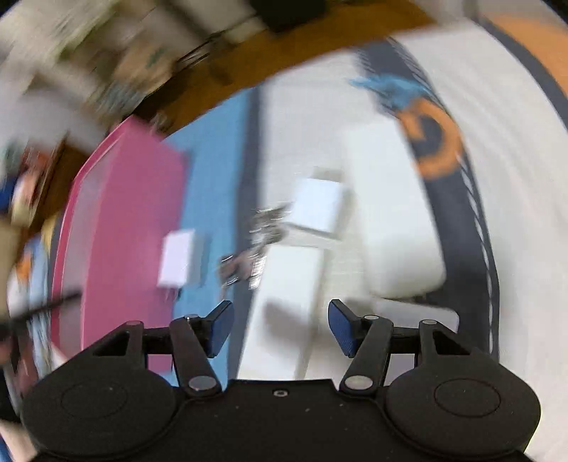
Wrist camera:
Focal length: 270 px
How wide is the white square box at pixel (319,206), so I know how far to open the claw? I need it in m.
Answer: 0.041 meters
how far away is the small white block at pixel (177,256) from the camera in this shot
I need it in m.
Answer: 0.257 meters
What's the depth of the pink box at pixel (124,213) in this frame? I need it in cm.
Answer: 24.3 centimeters
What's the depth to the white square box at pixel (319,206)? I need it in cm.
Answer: 19.8 centimeters
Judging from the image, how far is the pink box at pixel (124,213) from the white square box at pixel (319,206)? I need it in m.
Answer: 0.199 meters
